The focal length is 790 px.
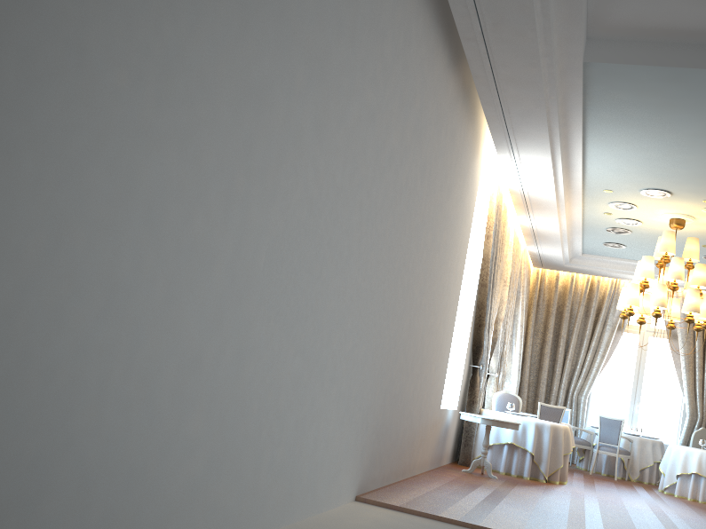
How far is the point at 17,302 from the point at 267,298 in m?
1.92

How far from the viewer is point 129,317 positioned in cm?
302

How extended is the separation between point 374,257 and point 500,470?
6171 mm

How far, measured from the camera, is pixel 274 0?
12.6 ft

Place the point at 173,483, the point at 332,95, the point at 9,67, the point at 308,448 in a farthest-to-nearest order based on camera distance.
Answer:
the point at 308,448, the point at 332,95, the point at 173,483, the point at 9,67

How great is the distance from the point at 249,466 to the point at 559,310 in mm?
14130

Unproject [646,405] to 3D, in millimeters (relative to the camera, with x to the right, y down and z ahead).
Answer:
(8518, 4079, 22826)

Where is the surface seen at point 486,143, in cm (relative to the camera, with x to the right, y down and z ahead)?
(177, -161, 1043)

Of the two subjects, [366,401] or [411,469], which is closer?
[366,401]

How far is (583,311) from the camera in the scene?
56.3 ft

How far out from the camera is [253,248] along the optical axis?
13.1ft

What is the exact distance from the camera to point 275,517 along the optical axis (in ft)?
15.9

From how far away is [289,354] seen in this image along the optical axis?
4.68 meters

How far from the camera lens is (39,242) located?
8.15ft

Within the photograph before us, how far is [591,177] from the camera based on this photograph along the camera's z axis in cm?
1114

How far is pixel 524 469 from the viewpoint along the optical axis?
1118 centimetres

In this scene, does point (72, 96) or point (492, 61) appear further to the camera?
point (492, 61)

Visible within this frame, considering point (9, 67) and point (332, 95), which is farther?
point (332, 95)

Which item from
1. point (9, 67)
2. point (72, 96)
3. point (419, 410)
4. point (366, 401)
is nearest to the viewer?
point (9, 67)

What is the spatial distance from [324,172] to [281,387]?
52.0 inches

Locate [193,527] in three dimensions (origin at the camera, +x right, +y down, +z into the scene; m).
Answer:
(-0.77, 1.27, 3.79)

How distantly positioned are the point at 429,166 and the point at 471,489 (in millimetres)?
3621

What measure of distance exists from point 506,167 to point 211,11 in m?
7.71
